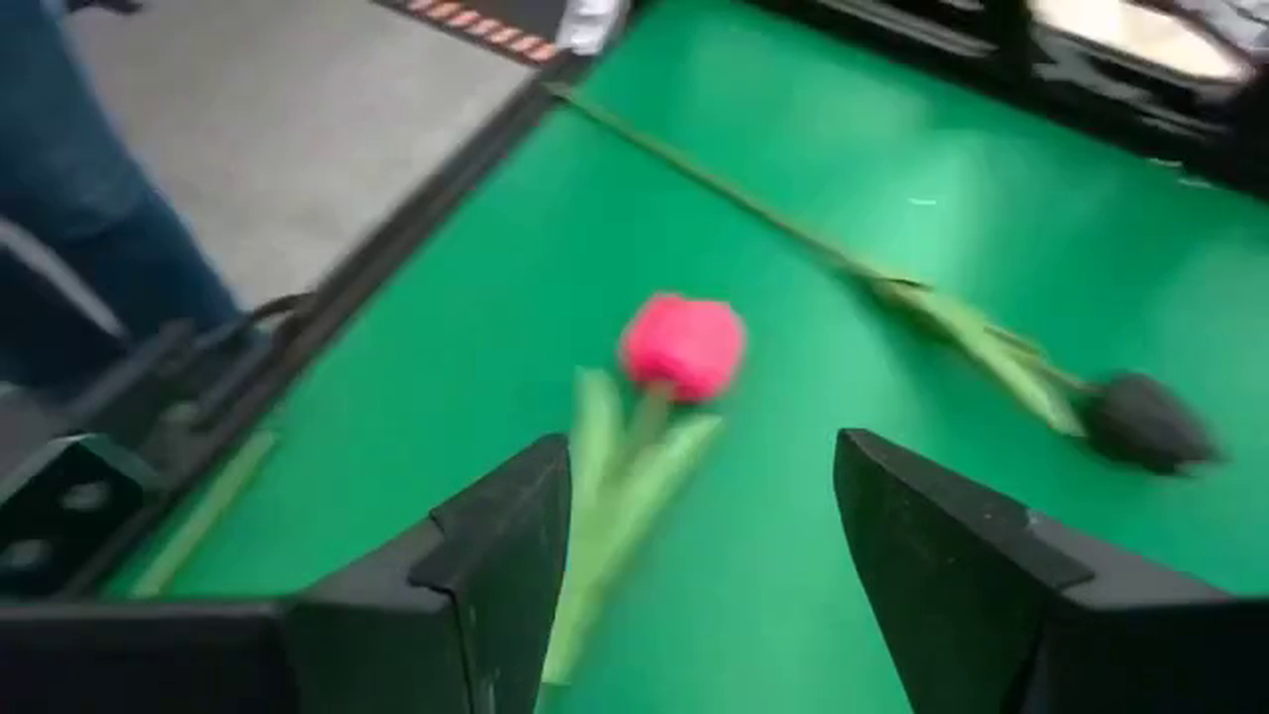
- Which would a vertical shutter slit moving right-to-left across the frame expose last, the black tulip at <1147, 419> or the pink tulip at <683, 342>?
- the pink tulip
- If you packed items into a bag while scanning the picture left to right, would the pink tulip at <683, 342> go in after the black tulip at <1147, 419>?
- no
